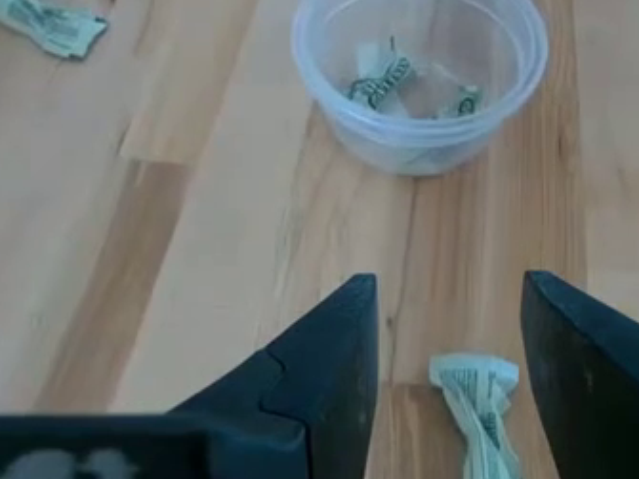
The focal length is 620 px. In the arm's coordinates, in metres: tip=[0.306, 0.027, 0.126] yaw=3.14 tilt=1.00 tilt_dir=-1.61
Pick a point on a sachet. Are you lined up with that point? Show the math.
Sachet: at (479, 426)
Going straight down, the gripper lands at: (411, 475)
Error right in the picture ≈ 0.024 m
Error up in the picture ≈ 0.015 m
Picture right, in the arm's axes = (cos(yaw), sin(yaw)) = (cos(3.14), sin(3.14)) = (-1.000, 0.002)
Picture up, in the arm's axes = (-sin(yaw), cos(yaw)) = (-0.002, -1.000)
Move = error right × picture right + error up × picture up = 0.024 × (-1.000, 0.002) + 0.015 × (-0.002, -1.000) = (-0.024, -0.015) m
Goal = tip + move = (0.306, 0.027) + (-0.024, -0.015) = (0.282, 0.012) m
Length of the move = √((-0.024)² + (-0.015)²) = 0.028 m
Lined up (within 0.02 m)? 0.028 ≥ 0.02, so no
